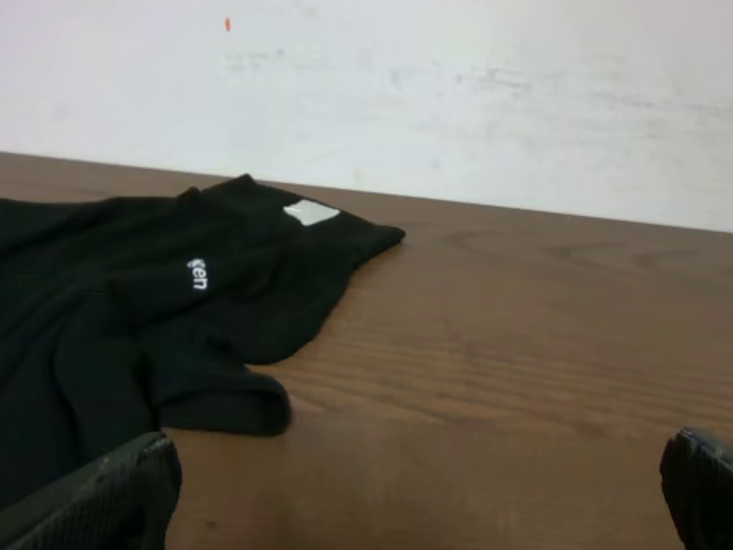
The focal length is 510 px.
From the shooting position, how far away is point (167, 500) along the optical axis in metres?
0.096

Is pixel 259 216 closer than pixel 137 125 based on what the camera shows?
Yes

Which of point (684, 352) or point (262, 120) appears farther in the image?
point (262, 120)

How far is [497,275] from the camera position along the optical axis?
1.531 feet

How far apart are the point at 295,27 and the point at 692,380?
48.9 centimetres

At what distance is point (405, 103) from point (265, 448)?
1.314 feet

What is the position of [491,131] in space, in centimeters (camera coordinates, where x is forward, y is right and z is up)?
(56.1, 14.0, 16.1)

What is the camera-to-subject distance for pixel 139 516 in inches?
3.43

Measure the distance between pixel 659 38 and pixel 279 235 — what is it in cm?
42.7

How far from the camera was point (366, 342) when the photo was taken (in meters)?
0.372

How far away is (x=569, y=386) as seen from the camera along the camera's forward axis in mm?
346

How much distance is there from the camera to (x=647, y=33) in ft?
1.598

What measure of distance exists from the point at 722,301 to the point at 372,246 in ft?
1.119

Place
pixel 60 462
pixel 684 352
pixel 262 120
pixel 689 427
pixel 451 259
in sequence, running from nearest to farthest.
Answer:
pixel 60 462, pixel 689 427, pixel 684 352, pixel 451 259, pixel 262 120

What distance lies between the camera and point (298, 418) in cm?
31.0

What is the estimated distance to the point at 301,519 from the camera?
256mm

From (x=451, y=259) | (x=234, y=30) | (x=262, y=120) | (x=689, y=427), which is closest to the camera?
(x=689, y=427)

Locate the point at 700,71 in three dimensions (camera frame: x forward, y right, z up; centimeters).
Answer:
(49.9, 35.1, 21.5)

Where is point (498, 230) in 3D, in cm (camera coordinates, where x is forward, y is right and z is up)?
(54.9, 14.5, 4.8)

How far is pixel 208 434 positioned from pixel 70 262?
210 millimetres

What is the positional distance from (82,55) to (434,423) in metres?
0.538

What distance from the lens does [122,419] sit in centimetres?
28.5

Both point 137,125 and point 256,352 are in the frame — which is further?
point 137,125
